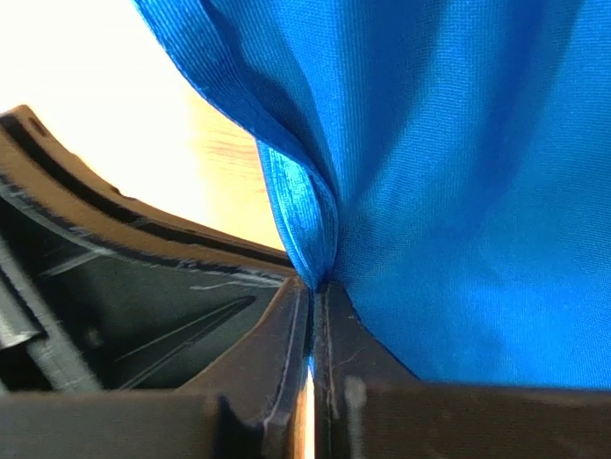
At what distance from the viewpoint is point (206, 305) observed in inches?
6.67

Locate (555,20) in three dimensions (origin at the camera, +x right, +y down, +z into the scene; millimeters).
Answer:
(58, -49, 131)

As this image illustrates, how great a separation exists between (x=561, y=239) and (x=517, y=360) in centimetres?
4.6

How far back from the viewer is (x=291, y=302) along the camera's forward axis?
0.12 m

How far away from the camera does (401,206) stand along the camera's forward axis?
171 mm

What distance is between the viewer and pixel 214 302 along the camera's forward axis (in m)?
0.17

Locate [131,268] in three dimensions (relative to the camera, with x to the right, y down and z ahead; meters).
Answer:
(-0.048, 0.011, 0.157)

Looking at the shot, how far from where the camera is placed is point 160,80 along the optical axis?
259 mm

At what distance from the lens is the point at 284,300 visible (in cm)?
12.3

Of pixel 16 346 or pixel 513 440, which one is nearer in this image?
pixel 513 440

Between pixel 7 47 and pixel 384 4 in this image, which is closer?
pixel 384 4

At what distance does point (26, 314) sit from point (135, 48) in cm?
16.1

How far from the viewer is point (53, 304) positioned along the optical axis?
0.14 meters

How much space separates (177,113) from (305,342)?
0.610 feet

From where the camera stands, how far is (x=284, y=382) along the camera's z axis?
3.18 inches

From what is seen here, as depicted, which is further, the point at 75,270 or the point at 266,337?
the point at 75,270

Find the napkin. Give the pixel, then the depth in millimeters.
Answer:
(574, 106), 135 millimeters

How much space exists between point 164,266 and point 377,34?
86mm
